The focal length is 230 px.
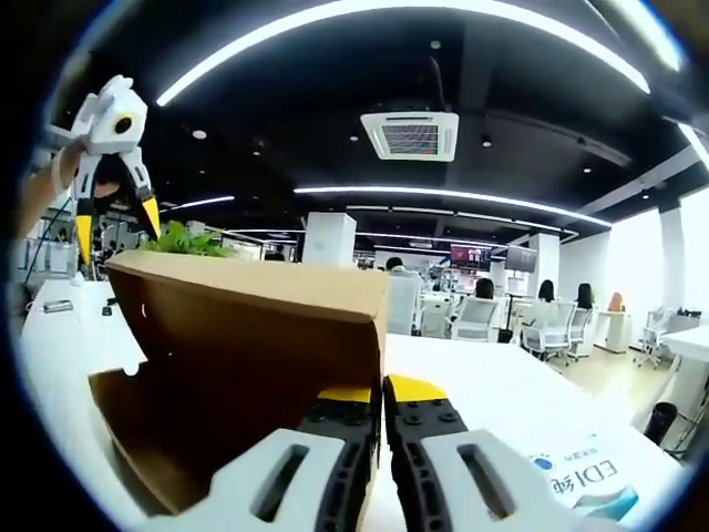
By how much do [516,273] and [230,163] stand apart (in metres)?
4.825

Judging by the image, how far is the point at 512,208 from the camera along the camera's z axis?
12.996 feet

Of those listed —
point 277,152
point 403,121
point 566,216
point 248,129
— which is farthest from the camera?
point 566,216

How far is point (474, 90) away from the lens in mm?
1578

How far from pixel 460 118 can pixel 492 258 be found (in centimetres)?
200.2

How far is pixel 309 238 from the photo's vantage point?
5.056 m

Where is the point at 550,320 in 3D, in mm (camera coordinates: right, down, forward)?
(1994, 560, 2014)

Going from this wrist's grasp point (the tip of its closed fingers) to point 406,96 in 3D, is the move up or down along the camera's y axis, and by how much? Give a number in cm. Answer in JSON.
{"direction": "up", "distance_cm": 179.1}

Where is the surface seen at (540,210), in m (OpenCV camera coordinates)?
(3.386, -1.228, 3.701)

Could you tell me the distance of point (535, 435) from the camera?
0.239 metres

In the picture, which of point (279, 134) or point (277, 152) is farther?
point (277, 152)

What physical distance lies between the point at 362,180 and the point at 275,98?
2.118 m

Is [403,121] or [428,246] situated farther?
[428,246]

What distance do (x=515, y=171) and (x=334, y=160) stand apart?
2.720 m

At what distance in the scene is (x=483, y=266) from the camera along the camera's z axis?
307.4 centimetres

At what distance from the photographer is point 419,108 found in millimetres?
1970

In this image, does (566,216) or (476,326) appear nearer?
(476,326)

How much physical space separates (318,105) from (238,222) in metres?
3.989

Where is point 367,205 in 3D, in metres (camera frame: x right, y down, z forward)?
(-0.102, -1.374, 4.786)

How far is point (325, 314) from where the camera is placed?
8.3cm

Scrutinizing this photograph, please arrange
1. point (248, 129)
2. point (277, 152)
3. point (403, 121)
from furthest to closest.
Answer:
point (277, 152)
point (248, 129)
point (403, 121)

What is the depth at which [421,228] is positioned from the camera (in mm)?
5012

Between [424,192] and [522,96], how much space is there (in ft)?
8.192

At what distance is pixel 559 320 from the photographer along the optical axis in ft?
6.538

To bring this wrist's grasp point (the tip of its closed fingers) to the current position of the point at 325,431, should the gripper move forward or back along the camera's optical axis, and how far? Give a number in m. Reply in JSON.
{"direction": "back", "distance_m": 0.065}

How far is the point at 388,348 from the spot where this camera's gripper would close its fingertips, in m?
0.639

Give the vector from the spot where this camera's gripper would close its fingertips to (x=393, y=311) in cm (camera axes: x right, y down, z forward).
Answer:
(8.5, 12.6, 89.1)
